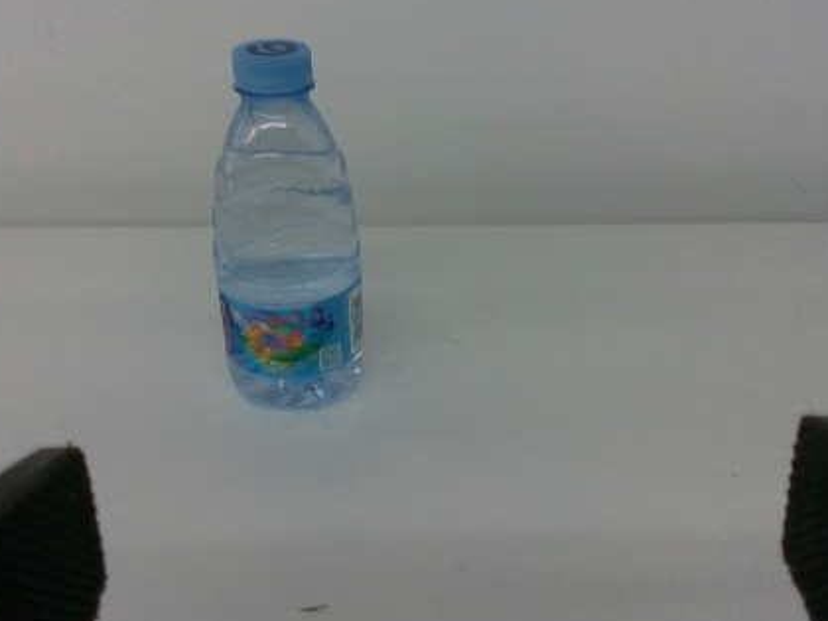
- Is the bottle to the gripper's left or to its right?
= left
